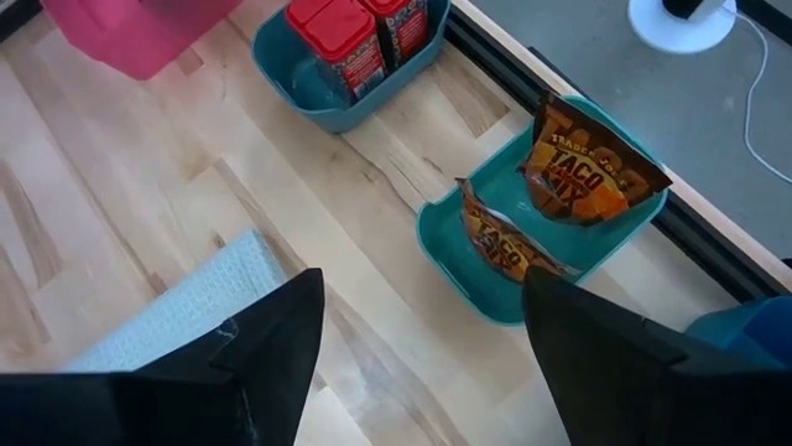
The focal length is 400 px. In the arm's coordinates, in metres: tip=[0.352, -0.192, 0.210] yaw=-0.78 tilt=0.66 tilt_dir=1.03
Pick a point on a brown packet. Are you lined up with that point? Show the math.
Brown packet: at (592, 177)
Where the gripper would land, going straight down: (457, 320)
Gap right in the image ≈ 0.086 m
Gap up in the image ≈ 0.081 m
Image right, in the arm's axes = (cos(yaw), sin(yaw)) = (cos(-0.78), sin(-0.78)) = (0.711, -0.703)
Image up, in the arm's axes = (-sin(yaw), cos(yaw)) = (0.703, 0.711)
Move = gap right × image right + gap up × image up = 0.086 × (0.711, -0.703) + 0.081 × (0.703, 0.711) = (0.118, -0.003) m
Goal = tip + move = (0.352, -0.192) + (0.118, -0.003) = (0.470, -0.195) m
Distance to move = √(0.118² + (-0.003)²) = 0.118 m
Lined up (within 0.02 m)? 0.118 ≥ 0.02, so no
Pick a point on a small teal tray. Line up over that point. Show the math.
Small teal tray: at (578, 245)
Where the gripper would land, going straight down: (457, 320)
Gap right in the image ≈ 0.094 m
Gap up in the image ≈ 0.055 m
Image right, in the arm's axes = (cos(yaw), sin(yaw)) = (cos(-0.78), sin(-0.78)) = (0.711, -0.703)
Image up, in the arm's axes = (-sin(yaw), cos(yaw)) = (0.703, 0.711)
Move = gap right × image right + gap up × image up = 0.094 × (0.711, -0.703) + 0.055 × (0.703, 0.711) = (0.105, -0.027) m
Goal = tip + move = (0.352, -0.192) + (0.105, -0.027) = (0.457, -0.219) m
Distance to move = √(0.105² + (-0.027)²) = 0.108 m
Lined up before moving (within 0.02 m)? 0.108 ≥ 0.02, so no
